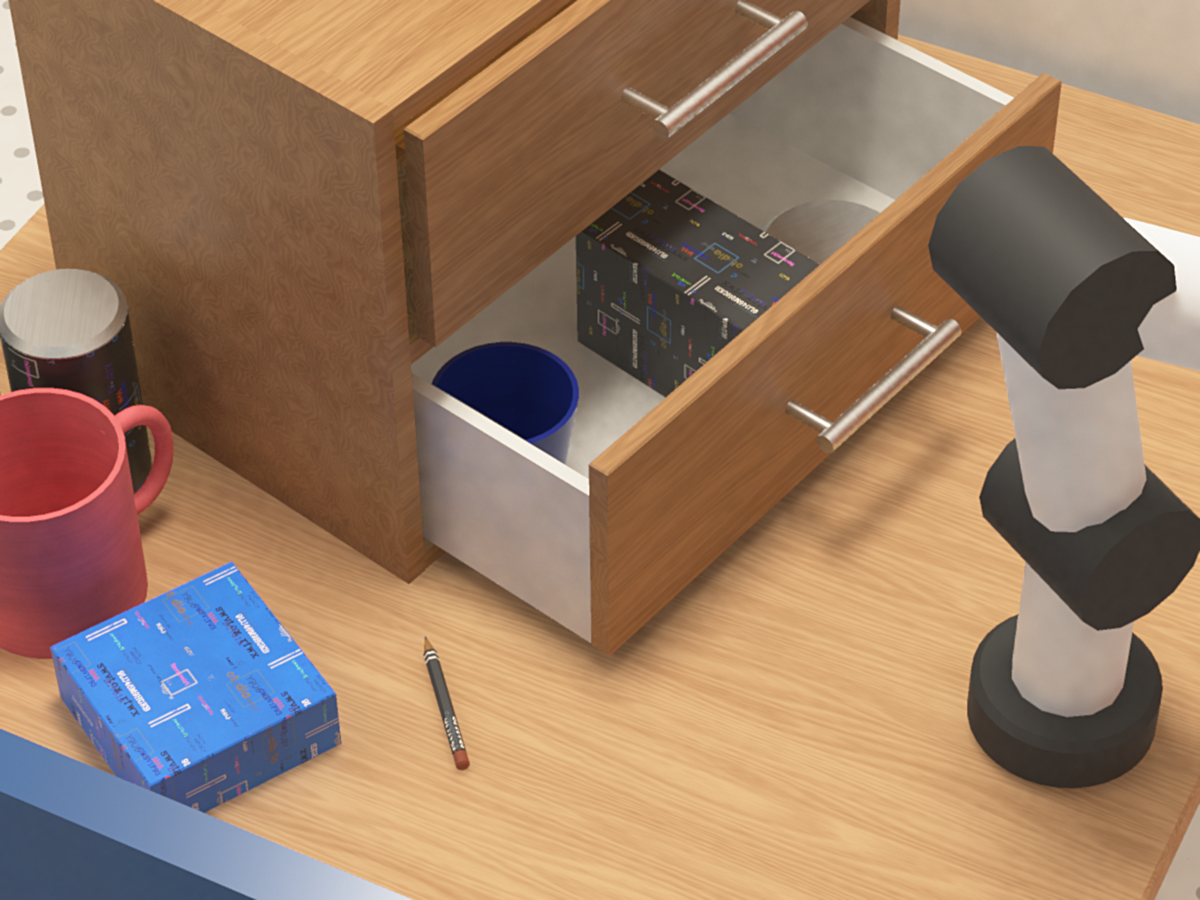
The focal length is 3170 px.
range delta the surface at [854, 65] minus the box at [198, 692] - 0.24 m
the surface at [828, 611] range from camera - 1.63 m
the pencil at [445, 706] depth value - 1.58 m
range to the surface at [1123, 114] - 1.90 m
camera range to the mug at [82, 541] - 1.56 m
